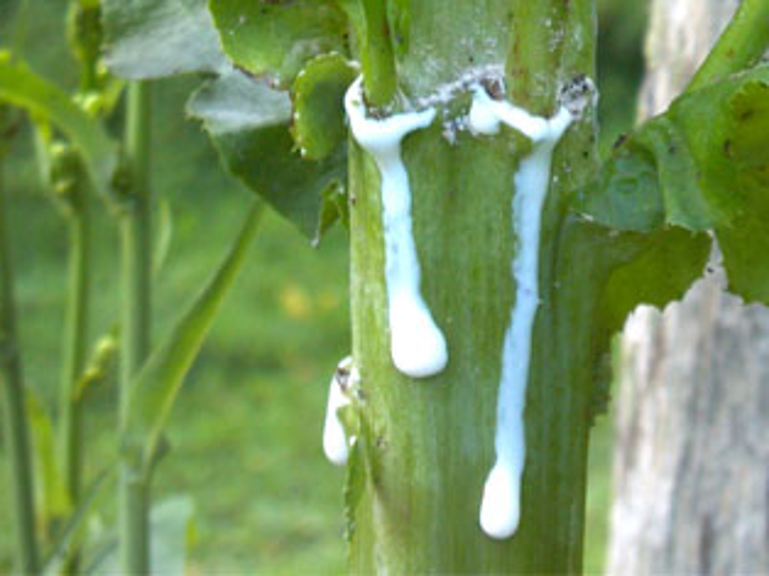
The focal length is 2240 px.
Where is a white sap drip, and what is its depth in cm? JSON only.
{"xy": [525, 310], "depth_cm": 28.1}
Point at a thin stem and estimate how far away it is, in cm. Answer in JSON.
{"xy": [765, 6], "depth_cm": 28.3}
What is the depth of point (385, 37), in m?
0.275
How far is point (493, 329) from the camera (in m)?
0.280
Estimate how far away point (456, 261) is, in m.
0.279
